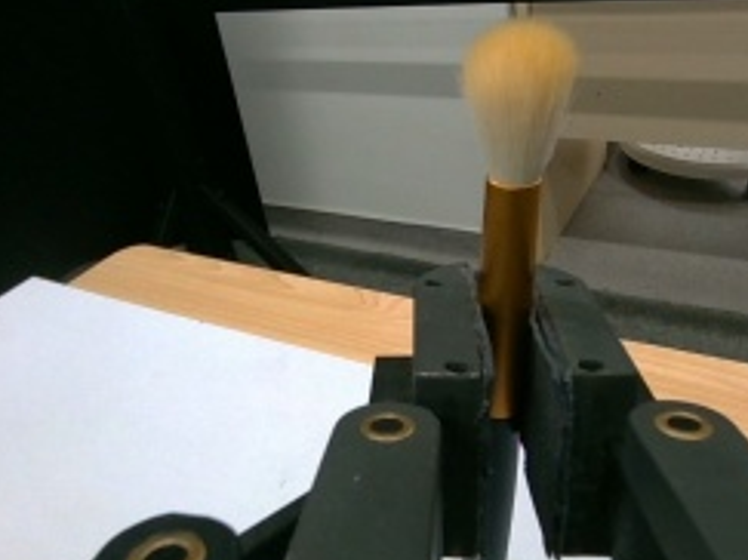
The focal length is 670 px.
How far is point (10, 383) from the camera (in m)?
0.450
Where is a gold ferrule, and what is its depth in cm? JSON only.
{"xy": [512, 207], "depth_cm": 9.1}
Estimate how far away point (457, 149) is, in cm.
150.6
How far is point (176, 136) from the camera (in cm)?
144.2
